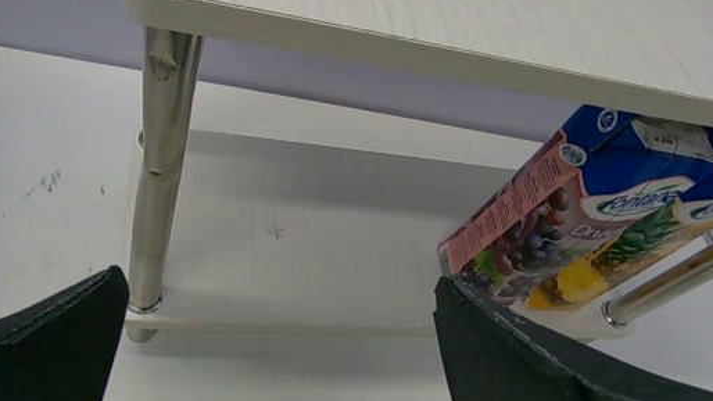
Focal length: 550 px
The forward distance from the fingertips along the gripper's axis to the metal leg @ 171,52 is 110 millimetres.
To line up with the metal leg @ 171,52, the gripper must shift left.
